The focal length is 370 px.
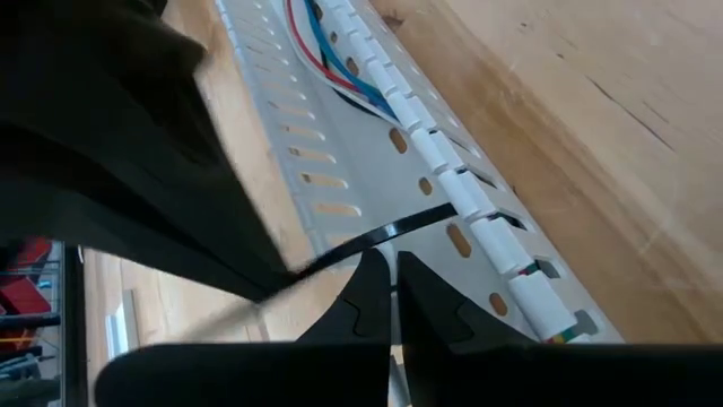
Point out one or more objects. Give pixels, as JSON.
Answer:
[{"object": "cables", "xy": [320, 48]}, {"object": "black ziptie", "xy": [435, 217]}]

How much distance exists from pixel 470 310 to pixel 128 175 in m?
0.084

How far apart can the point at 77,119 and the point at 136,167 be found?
0.054 feet

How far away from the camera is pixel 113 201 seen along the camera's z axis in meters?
0.087

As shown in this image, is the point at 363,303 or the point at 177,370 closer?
the point at 177,370

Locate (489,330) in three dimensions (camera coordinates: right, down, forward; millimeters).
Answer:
(21, 21, 62)

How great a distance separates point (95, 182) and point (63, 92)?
0.022 meters

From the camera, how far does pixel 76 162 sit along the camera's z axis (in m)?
0.085

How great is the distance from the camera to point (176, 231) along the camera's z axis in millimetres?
92

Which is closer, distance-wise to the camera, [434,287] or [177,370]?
[177,370]

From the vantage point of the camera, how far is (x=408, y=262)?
95 mm

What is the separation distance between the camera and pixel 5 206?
2.86 inches

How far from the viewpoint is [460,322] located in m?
0.065

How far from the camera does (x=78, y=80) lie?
86 mm

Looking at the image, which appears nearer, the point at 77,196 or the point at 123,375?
the point at 123,375

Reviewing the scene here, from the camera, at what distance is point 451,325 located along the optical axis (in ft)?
0.212

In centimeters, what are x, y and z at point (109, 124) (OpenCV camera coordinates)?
(-6.2, -2.0, 8.8)

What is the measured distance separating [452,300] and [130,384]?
0.056 m
